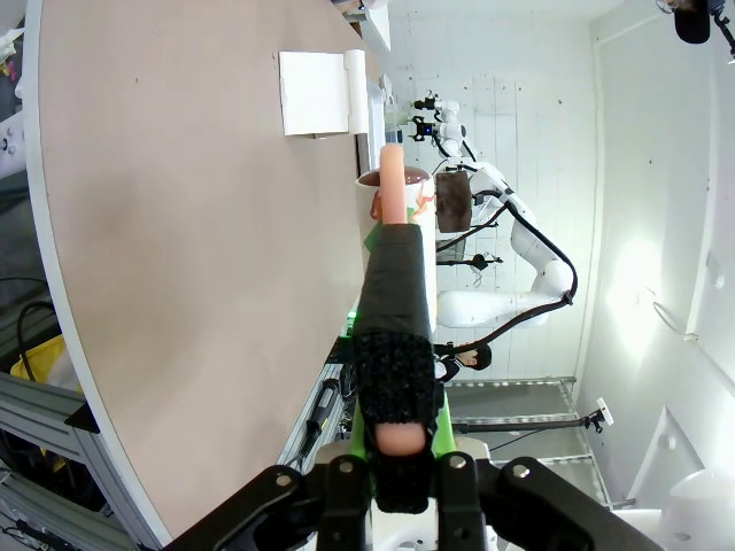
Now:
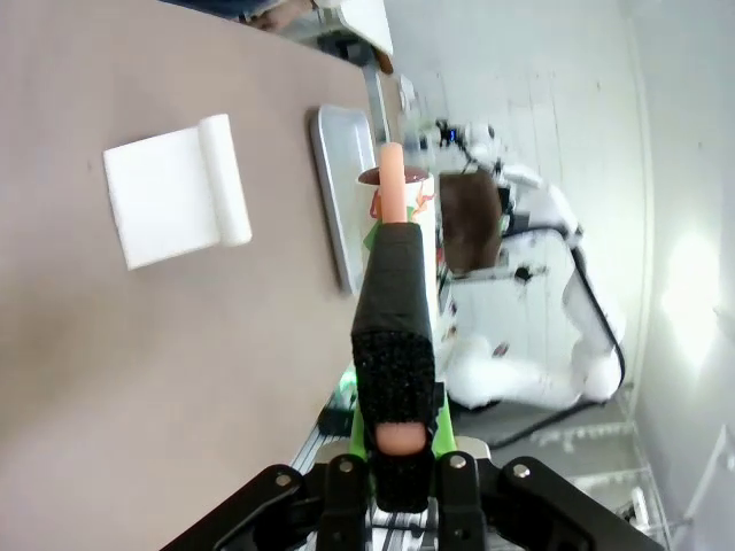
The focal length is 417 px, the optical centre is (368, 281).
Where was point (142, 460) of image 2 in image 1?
[277, 277]
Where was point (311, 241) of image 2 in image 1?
[352, 174]
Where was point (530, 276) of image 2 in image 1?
[485, 262]
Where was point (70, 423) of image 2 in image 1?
[251, 221]
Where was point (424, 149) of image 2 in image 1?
[400, 142]
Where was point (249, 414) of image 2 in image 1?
[322, 283]
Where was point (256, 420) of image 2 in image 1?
[324, 290]
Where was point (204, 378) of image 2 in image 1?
[307, 237]
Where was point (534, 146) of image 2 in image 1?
[494, 151]
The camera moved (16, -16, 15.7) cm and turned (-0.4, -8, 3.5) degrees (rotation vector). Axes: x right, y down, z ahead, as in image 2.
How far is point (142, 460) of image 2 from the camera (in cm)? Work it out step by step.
Same point in image 1: (277, 277)
Lens distortion: too large to triangulate
Depth by eye ≈ 30.3 cm
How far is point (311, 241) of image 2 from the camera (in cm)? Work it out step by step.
Same point in image 1: (352, 174)
Lens distortion: small
Without the rotation = (352, 174) rotated by (0.4, 8, -3.5) degrees = (404, 170)
Shift in x = 404 - 311 = 93 px
Pixels from centre = 404 - 368 = 36 px
Depth = (focal length * move right - pixels from centre * move ahead) / shift = (417 * 16 - 36 * 15.7) / 93 = (6672 - 565.2) / 93 = 6106.8 / 93 = 65.7 cm
